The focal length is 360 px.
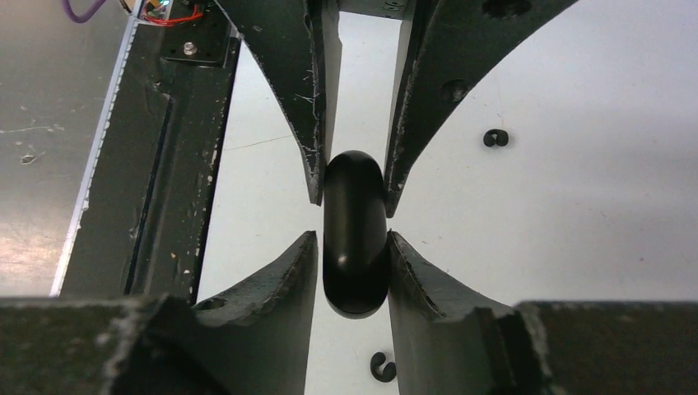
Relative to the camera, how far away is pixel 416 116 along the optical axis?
10.2 centimetres

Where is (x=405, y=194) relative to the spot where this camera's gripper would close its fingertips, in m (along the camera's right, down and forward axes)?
(0.057, -0.022, 0.226)

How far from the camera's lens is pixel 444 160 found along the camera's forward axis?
388mm

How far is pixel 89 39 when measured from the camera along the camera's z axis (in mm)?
400

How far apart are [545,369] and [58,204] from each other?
1.447 feet

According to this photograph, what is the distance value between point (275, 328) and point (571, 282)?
38.3 cm

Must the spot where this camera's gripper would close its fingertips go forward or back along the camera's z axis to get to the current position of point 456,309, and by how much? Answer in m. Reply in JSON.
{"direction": "back", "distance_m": 0.079}

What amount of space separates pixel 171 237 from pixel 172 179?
6.0 cm

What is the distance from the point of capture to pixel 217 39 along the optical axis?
40.2 cm

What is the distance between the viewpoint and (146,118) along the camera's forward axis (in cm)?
37.6

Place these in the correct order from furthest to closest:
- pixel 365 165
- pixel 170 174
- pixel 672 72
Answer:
pixel 672 72 → pixel 170 174 → pixel 365 165

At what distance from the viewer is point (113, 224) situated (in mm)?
344

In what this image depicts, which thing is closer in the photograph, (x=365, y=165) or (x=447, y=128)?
(x=365, y=165)

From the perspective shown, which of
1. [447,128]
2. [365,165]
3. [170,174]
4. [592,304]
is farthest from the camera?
[447,128]

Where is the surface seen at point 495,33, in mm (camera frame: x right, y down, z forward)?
(29, -34, 71)

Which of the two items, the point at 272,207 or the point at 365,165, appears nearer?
the point at 365,165

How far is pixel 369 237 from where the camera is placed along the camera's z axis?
12.1 cm

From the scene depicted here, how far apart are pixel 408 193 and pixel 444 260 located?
7.8 cm

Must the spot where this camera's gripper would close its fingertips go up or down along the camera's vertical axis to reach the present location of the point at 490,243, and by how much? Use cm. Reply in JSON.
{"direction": "down", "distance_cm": 2.9}

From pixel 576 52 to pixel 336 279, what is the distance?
47.7 cm

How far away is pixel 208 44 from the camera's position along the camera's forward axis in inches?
15.74

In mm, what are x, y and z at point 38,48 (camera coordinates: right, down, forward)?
(-352, -169, 394)

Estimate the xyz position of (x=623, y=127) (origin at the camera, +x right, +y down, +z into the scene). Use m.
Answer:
(0.320, -0.084, 0.412)

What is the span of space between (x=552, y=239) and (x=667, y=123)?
217mm

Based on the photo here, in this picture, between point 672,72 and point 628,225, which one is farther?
point 672,72

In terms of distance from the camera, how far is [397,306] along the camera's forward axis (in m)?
0.10

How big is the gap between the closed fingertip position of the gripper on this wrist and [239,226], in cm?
23.6
